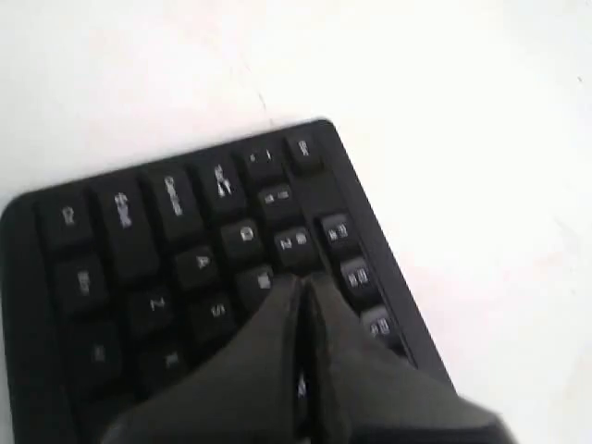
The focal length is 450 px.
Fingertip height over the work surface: 3 inches
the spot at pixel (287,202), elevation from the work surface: 1 inch
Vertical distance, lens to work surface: 7 inches
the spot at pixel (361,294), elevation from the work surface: 1 inch
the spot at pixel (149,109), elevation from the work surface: 0 inches
